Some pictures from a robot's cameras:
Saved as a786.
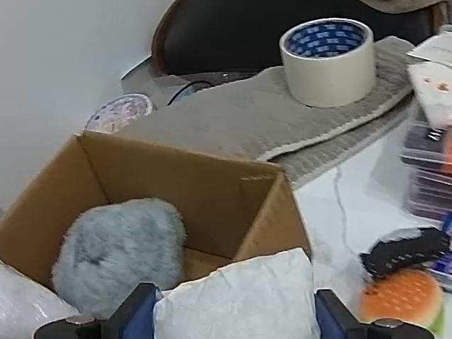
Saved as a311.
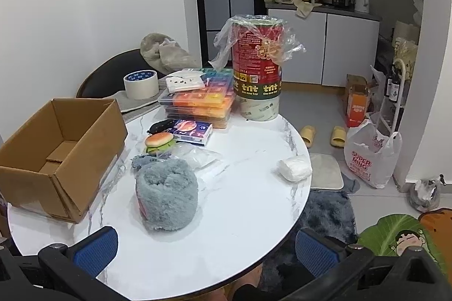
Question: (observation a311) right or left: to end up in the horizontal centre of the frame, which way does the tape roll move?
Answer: right

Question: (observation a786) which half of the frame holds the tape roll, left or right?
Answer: right

